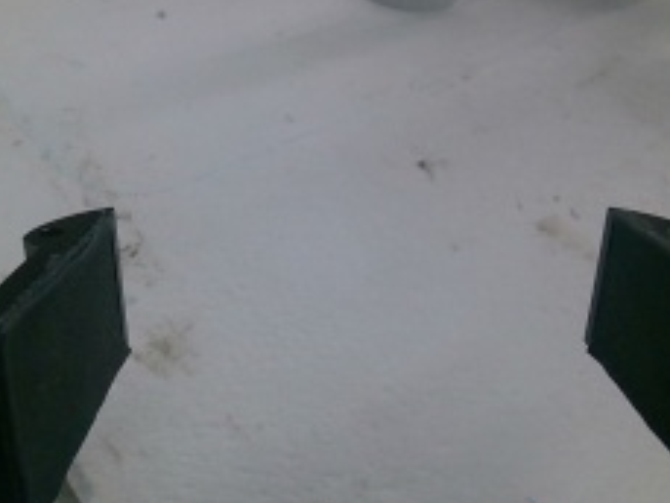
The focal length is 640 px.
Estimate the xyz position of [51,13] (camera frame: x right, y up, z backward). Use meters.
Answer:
(-0.135, 0.113, -0.291)

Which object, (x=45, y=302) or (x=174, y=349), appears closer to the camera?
(x=45, y=302)

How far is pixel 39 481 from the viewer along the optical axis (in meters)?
0.074

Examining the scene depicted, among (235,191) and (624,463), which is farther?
(235,191)

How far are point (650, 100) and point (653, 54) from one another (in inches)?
2.12

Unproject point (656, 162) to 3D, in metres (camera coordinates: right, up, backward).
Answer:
(0.136, 0.038, -0.274)

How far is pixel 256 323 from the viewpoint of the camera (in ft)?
0.606

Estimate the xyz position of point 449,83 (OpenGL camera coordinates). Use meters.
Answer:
(0.052, 0.078, -0.295)

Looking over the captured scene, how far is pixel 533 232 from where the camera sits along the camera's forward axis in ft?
0.758

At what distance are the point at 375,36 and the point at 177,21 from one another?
9.8 cm

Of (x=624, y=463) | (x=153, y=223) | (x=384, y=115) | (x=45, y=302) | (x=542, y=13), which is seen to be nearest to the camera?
(x=45, y=302)

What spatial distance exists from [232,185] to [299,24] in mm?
129

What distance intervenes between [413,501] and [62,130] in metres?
0.179

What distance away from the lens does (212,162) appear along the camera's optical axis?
0.761 ft

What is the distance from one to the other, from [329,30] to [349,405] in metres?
0.210

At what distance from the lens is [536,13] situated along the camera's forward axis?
36.3 cm

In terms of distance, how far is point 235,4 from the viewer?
32.2 centimetres

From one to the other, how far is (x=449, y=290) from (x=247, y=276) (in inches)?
2.53

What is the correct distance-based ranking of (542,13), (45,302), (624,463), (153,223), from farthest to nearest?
(542,13) → (153,223) → (624,463) → (45,302)

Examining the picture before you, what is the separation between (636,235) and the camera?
9.8 cm

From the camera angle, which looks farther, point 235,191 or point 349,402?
point 235,191

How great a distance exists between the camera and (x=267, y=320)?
0.187 meters

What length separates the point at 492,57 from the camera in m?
0.319
